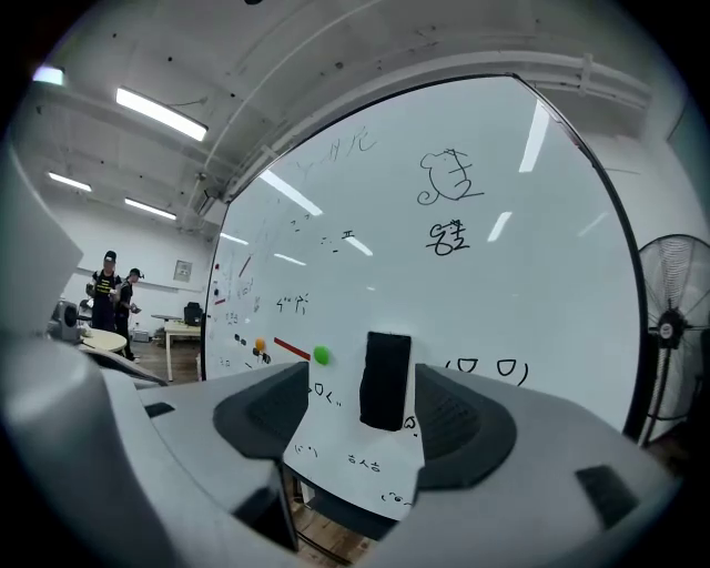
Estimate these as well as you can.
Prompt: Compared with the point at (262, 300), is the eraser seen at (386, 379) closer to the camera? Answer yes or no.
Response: yes

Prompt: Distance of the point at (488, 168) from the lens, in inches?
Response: ~6.7 inches

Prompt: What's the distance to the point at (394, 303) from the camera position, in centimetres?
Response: ~20.7 centimetres

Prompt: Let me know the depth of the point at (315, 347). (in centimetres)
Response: ~24.4 centimetres

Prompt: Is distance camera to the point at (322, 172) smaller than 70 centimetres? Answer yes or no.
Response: yes

